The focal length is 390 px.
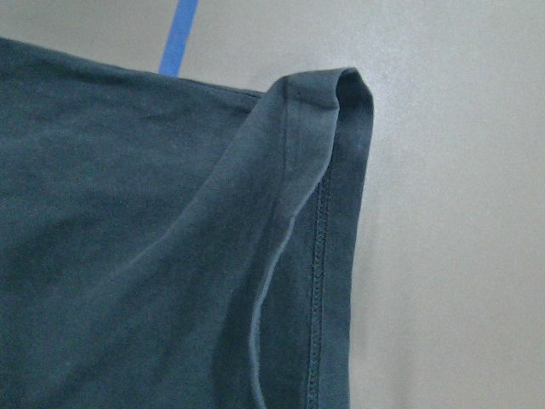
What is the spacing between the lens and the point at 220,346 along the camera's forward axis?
171 mm

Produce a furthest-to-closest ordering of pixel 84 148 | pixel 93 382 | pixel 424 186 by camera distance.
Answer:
1. pixel 424 186
2. pixel 84 148
3. pixel 93 382

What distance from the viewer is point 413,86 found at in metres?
0.218

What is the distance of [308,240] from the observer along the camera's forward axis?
188 millimetres

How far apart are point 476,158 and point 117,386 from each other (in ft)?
0.681

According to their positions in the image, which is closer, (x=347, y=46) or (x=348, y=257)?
(x=348, y=257)

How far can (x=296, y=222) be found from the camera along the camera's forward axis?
0.614ft

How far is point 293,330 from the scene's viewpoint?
0.176 metres

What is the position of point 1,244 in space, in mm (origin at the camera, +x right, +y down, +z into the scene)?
(-112, 17, 162)

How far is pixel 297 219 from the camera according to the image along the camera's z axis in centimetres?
18.7

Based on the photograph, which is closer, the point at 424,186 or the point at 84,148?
the point at 84,148

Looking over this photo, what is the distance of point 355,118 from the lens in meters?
0.199

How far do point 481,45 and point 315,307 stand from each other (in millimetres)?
180

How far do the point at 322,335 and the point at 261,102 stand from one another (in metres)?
0.112

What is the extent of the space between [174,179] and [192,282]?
0.049 m

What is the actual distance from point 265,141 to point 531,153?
0.501 ft

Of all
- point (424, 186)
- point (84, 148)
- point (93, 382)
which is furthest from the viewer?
point (424, 186)

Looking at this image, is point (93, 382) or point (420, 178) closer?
point (93, 382)

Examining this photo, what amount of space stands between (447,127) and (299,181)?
0.094 meters

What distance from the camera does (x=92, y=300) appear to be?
0.164 metres

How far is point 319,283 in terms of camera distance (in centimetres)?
18.5

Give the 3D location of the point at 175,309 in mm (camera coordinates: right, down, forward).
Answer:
(-42, 46, 169)

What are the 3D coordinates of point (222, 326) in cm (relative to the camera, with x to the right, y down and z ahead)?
(-2.2, 5.4, 17.2)
